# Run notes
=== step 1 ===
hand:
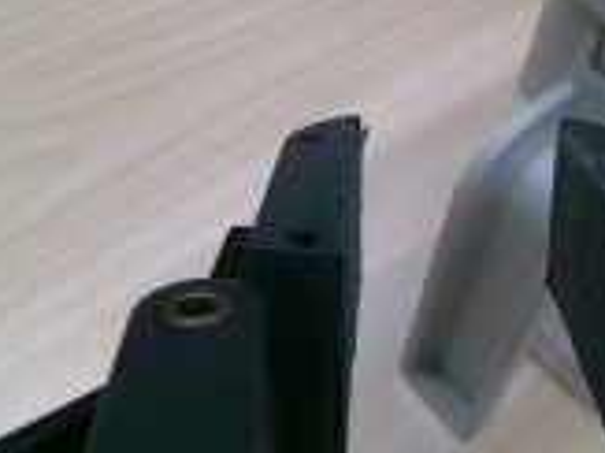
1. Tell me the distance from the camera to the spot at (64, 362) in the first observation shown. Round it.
About 20 cm.
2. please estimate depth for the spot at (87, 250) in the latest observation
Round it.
I'd say 22 cm.
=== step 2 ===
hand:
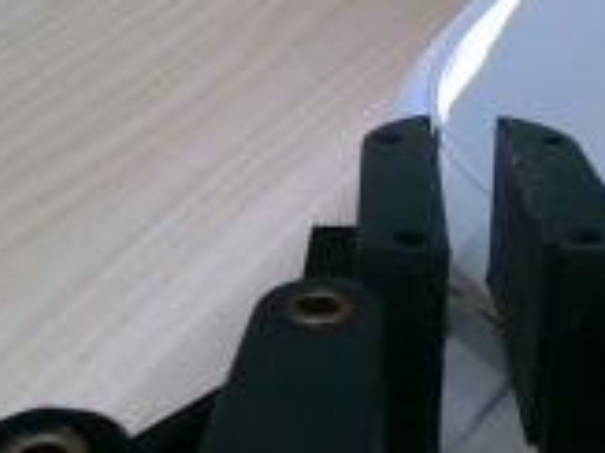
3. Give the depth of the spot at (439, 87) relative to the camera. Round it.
It's 13 cm away.
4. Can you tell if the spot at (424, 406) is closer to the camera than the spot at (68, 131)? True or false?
true
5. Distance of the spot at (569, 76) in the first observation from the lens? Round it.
I'd say 13 cm.
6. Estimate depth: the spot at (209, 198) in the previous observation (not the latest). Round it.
The camera is 23 cm from the spot at (209, 198) in the previous observation (not the latest).
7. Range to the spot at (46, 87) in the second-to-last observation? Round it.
I'd estimate 26 cm.
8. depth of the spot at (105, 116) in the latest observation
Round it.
28 cm, roughly.
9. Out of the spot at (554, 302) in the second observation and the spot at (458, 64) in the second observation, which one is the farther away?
It's the spot at (458, 64) in the second observation.
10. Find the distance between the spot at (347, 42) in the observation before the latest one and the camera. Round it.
It's 27 cm away.
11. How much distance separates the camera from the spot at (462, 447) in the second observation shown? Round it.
Estimated at 12 cm.
